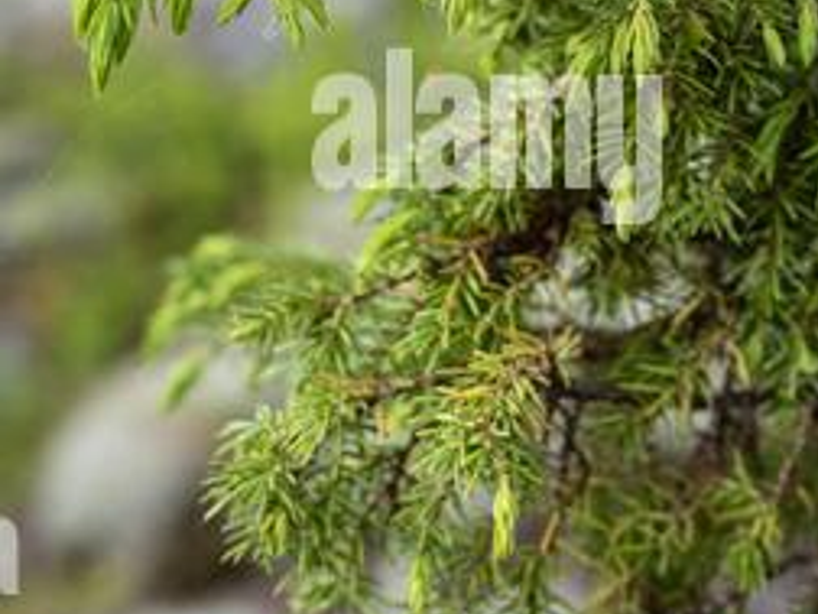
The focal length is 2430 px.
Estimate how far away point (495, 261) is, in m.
1.201
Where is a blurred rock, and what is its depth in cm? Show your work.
Location: (137, 479)
Opposite edges: (99, 560), (219, 365)
Size in pixels = sqrt((219 - 99)^2 + (560 - 365)^2) = 229 px
True size ≈ 24.0 cm
Distance from the camera = focal length * true size / size in pixels = 2430 * 24.0 / 229 = 254.7 cm
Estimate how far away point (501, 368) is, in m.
1.140
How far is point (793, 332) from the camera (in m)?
1.196
